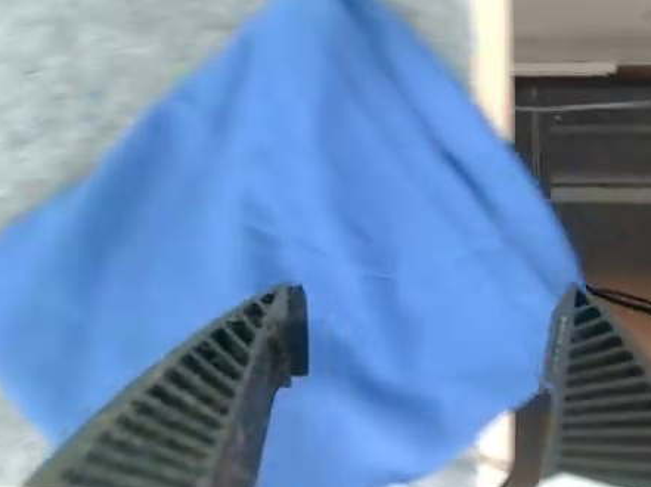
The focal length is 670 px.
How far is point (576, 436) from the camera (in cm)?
8.7
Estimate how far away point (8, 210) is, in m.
0.27
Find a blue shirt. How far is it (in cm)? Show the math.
Pixel: (307, 229)
Opposite edges: (137, 123), (430, 473)
Size in the image = √((430 - 137)² + (473 - 123)²) = 456 px
Actual size ≈ 16.5 cm
Distance from the camera = focal length · actual size / size in the image = 670 · 16.5 / 456 = 24.2 cm
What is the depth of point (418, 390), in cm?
24.0
